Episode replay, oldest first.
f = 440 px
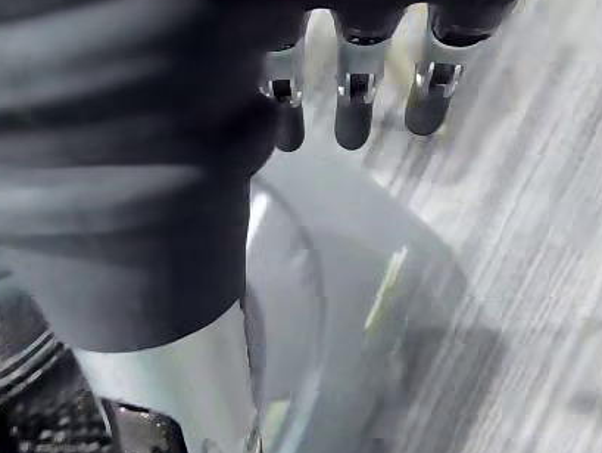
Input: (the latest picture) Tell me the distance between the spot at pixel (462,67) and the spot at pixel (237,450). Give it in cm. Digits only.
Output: 12.8
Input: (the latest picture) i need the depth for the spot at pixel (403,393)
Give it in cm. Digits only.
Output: 59.7
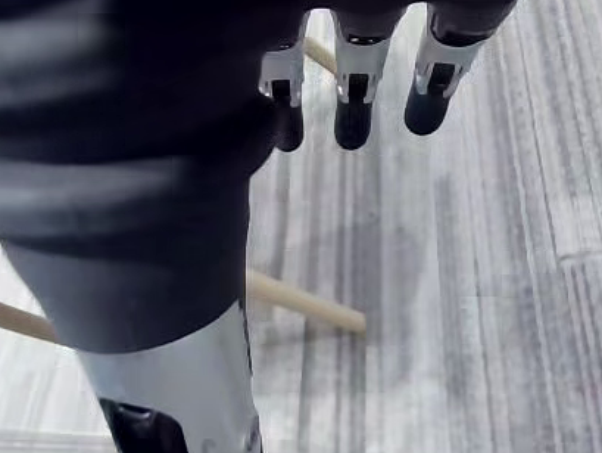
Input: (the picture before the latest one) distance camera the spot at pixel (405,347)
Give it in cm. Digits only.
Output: 61.2
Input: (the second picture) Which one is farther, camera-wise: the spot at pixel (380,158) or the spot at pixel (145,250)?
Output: spot at pixel (380,158)
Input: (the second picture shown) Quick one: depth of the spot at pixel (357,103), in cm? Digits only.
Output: 15.4
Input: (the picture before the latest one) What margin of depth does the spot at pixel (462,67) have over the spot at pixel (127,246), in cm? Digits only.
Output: 9.2
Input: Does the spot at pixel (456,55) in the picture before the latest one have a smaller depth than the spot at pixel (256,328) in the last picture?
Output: Yes
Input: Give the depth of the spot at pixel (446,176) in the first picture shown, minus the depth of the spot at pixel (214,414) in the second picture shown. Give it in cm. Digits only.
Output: 58.6
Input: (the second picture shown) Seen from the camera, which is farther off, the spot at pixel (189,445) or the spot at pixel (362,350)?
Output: spot at pixel (362,350)
